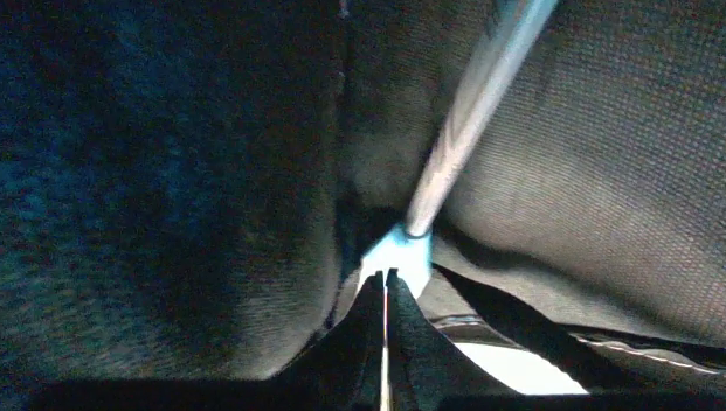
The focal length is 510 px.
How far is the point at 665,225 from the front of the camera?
11.0 cm

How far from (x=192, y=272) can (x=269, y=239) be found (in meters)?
0.025

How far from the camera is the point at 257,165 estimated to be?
0.118 m

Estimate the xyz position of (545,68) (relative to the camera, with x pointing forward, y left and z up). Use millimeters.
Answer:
(117, -43, 32)

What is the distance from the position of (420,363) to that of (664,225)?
0.225ft

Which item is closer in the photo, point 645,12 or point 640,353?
point 645,12

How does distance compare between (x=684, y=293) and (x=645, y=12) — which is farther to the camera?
(x=684, y=293)

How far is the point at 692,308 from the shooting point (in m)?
0.113

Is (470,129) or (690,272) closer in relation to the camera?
(690,272)

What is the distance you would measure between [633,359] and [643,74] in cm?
7.5

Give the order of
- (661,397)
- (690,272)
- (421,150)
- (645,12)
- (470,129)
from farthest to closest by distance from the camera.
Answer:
(421,150) > (470,129) > (690,272) > (645,12) > (661,397)

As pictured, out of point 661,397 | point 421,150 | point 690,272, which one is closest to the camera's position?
point 661,397

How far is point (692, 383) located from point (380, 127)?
0.111m

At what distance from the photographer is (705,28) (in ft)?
0.265

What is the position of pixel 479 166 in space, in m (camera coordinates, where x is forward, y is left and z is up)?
(0.161, -0.038, 0.012)

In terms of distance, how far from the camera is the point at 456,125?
13.5cm

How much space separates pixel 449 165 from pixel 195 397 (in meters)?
0.122

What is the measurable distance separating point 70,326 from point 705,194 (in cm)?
11.8

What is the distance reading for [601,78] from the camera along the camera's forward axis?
0.104m

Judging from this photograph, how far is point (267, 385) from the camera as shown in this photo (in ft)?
0.110

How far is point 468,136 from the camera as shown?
0.136m

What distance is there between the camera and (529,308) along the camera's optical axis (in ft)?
0.520

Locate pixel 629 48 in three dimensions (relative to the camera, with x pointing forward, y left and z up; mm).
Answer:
(95, -51, 30)
